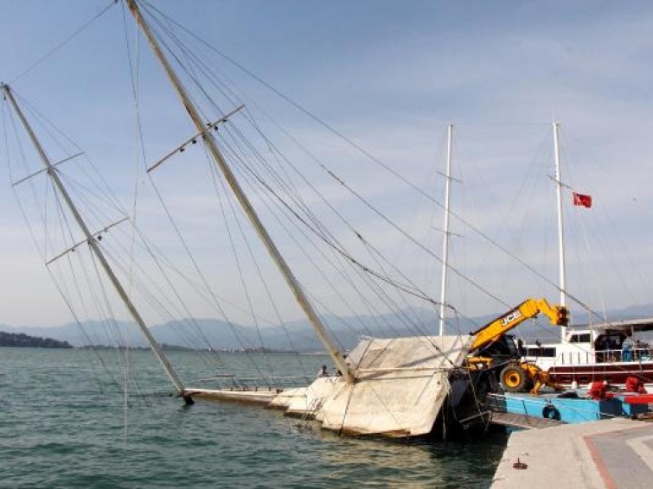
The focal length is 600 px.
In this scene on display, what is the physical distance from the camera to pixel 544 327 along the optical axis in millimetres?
31847

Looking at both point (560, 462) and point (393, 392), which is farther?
point (393, 392)

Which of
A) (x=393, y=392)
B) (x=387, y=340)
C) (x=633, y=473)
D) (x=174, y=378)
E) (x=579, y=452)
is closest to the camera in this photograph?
(x=633, y=473)

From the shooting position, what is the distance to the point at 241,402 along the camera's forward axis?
38864 mm

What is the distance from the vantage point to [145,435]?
1022 inches

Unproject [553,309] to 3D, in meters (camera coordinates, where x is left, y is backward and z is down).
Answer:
(-10.79, -28.87, 3.12)

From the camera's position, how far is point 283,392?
119 feet

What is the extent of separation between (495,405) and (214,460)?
11.9 m

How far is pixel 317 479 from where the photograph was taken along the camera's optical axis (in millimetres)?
17857

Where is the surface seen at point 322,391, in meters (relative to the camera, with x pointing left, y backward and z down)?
(0.21, -29.41, 7.20)

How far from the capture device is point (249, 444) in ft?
79.1

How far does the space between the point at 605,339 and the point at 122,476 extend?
106 ft

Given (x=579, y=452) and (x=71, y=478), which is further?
(x=71, y=478)

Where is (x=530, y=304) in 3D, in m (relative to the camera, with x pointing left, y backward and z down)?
(-9.73, -28.89, 2.87)

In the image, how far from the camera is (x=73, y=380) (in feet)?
199

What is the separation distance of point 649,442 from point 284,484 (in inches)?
379

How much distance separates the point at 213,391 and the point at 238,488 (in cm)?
2484

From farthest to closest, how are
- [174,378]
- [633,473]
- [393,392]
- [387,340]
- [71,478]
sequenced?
1. [174,378]
2. [387,340]
3. [393,392]
4. [71,478]
5. [633,473]

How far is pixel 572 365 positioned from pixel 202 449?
986 inches

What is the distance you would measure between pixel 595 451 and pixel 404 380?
36.4 ft

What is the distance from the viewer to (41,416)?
31281 millimetres

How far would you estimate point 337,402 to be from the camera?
25414mm

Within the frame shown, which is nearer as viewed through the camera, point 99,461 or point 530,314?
point 99,461
